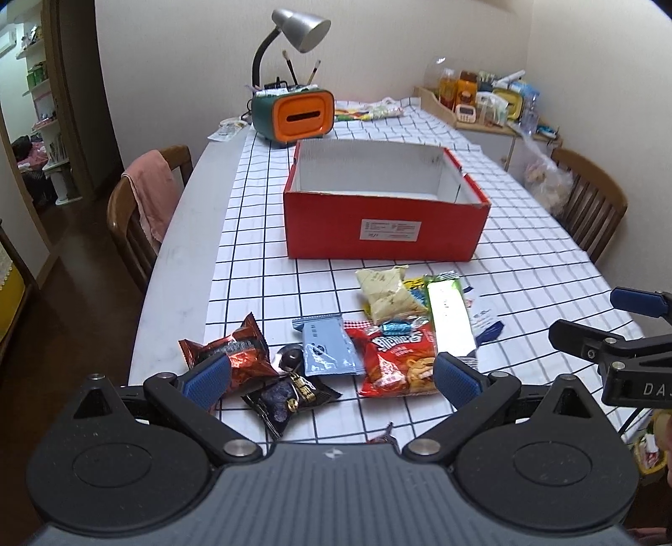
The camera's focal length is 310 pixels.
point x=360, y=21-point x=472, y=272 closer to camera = Point x=472, y=272.
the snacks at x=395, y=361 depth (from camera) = 29.3 cm.
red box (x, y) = x=386, y=226
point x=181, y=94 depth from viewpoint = 94.8 cm.
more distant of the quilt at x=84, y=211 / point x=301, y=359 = Quilt not visible.
